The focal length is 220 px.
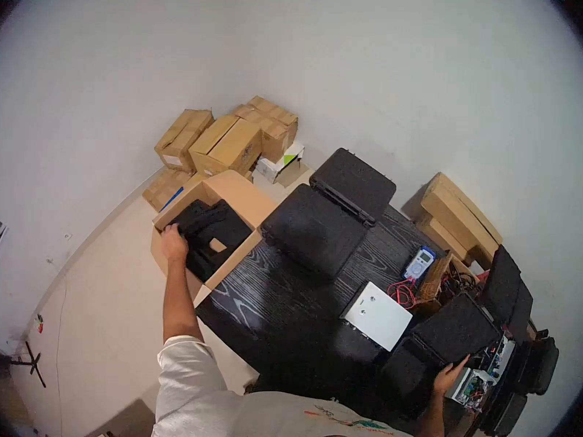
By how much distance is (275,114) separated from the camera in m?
1.39

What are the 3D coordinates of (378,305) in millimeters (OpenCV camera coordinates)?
(270, 267, 613)

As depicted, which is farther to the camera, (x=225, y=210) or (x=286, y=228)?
(x=225, y=210)

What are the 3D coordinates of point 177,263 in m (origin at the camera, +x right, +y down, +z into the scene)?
(-0.297, 0.120, 0.524)

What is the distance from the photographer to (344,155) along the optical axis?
0.80 metres

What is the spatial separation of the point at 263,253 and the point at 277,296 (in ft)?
0.49

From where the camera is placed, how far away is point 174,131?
1.31m

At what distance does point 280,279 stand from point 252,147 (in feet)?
3.12

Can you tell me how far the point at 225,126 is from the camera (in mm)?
1319

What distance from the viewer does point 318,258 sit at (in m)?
0.64

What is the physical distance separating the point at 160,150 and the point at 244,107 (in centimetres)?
66.9

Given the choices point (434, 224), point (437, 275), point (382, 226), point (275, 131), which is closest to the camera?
point (437, 275)

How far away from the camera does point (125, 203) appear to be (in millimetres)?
1351

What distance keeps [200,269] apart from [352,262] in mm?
519

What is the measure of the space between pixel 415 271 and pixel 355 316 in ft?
0.91

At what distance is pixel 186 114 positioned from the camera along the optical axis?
141.3 cm

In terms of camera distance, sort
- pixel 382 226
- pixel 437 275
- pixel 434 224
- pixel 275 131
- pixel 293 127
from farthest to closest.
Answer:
pixel 293 127 > pixel 275 131 > pixel 434 224 > pixel 382 226 > pixel 437 275

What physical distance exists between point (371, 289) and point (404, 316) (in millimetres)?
151

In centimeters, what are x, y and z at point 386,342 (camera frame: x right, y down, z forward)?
(29.7, 38.3, 56.9)

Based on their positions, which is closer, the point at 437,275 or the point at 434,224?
the point at 437,275

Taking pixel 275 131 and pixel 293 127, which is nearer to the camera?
pixel 275 131

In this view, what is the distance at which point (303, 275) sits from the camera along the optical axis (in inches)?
25.87

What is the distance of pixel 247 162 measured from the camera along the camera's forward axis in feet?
4.58
